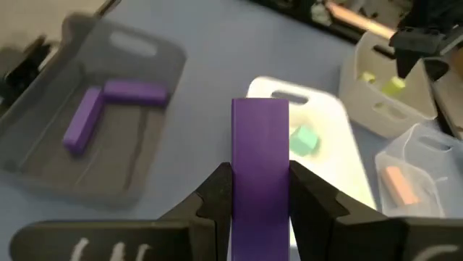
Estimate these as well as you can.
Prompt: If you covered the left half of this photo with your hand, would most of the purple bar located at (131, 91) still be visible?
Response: No

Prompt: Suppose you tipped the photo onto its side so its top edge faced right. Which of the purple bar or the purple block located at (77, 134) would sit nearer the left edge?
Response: The purple block

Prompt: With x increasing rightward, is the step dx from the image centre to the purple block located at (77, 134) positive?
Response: No

